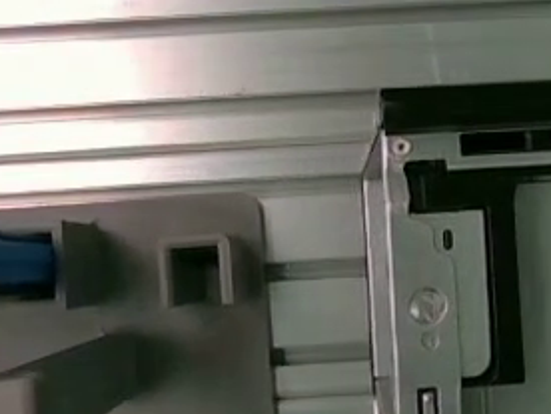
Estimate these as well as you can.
Say the depth of the spot at pixel (2, 5). Answer in meters. Answer in a sentence.
The camera is 0.39 m from the spot at pixel (2, 5).
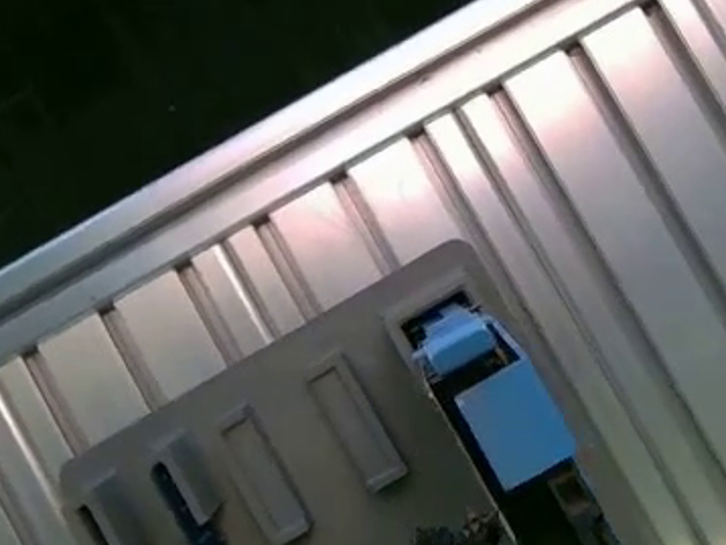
Say the depth of the spot at pixel (51, 112). Answer in meters. Answer in a sentence.
The camera is 1.16 m from the spot at pixel (51, 112).
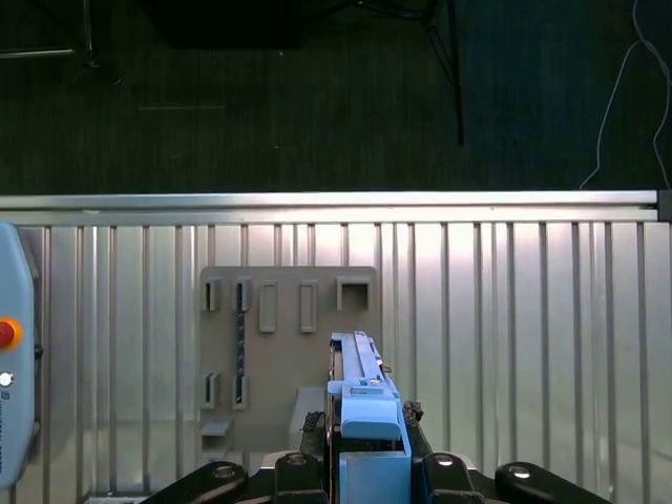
Say the depth of the spot at pixel (99, 113). Answer in meters. Answer in a sentence.
The camera is 1.29 m from the spot at pixel (99, 113).
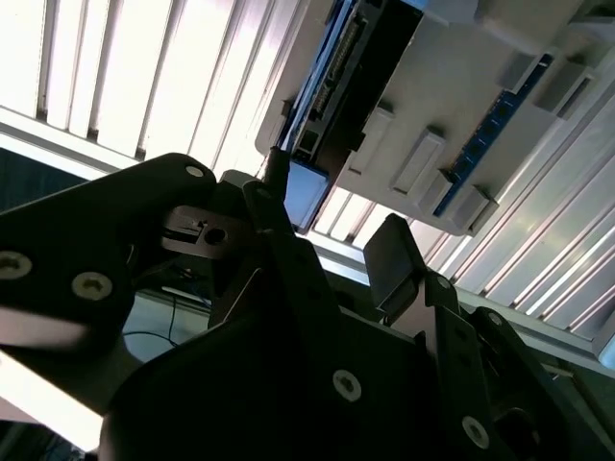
Say the depth of the spot at pixel (214, 250). Answer in meters. Answer in a sentence.
The camera is 0.10 m from the spot at pixel (214, 250).
